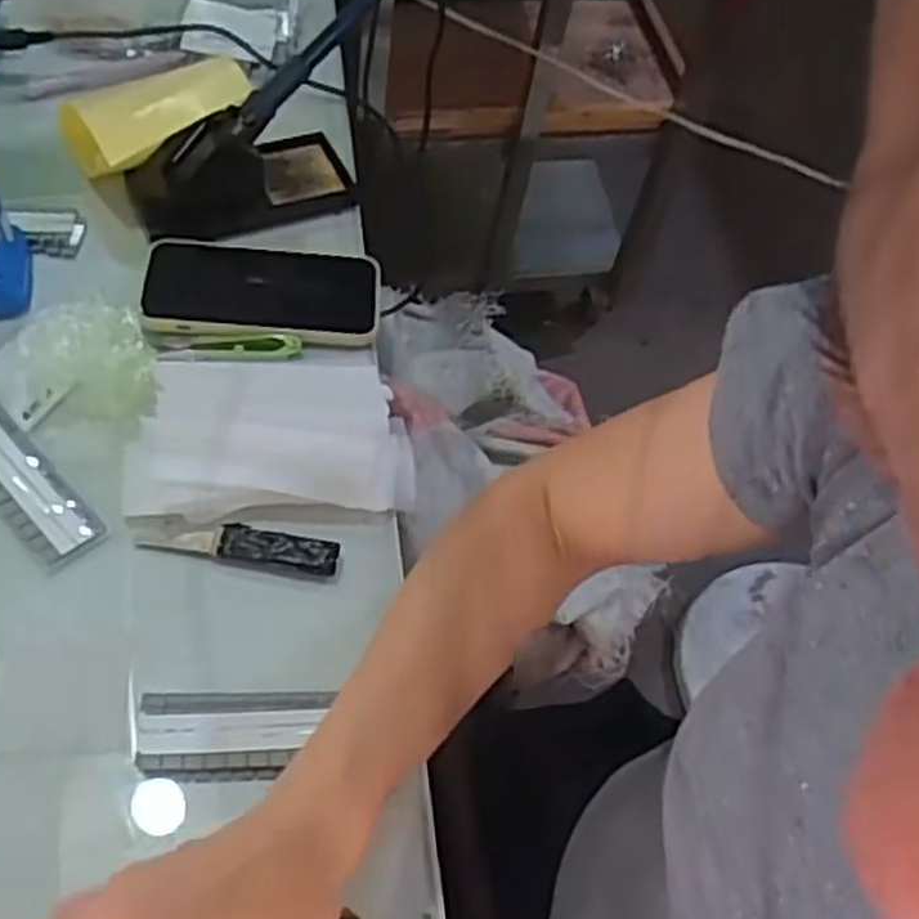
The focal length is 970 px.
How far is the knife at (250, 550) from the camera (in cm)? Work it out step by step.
Edge pixels: (139, 537), (336, 575)
Actual size parallel to the image plane: about 11.6 cm
Size in pixels = sqrt((336 - 139)^2 + (575 - 537)^2) = 201 px
Depth = focal length * actual size / size in pixels = 970 * 11.6 / 201 = 56.0 cm
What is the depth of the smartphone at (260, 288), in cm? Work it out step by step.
Edge pixels: (143, 285), (379, 303)
Actual size parallel to the image plane: about 16.6 cm
Size in pixels = sqrt((379 - 143)^2 + (303 - 285)^2) = 237 px
Depth = focal length * actual size / size in pixels = 970 * 16.6 / 237 = 67.9 cm
